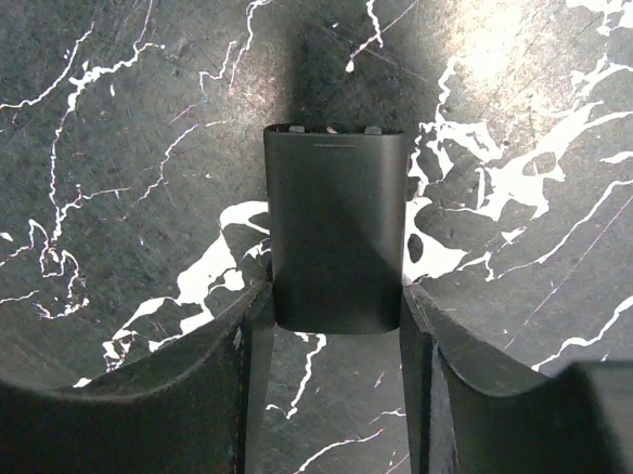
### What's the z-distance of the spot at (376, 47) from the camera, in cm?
11.6 centimetres

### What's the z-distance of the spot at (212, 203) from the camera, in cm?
14.4 centimetres

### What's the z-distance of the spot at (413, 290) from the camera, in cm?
13.2 centimetres

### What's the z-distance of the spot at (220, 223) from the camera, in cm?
14.7 centimetres

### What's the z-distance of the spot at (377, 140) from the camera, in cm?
11.7 centimetres

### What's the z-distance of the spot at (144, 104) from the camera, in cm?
13.2 centimetres

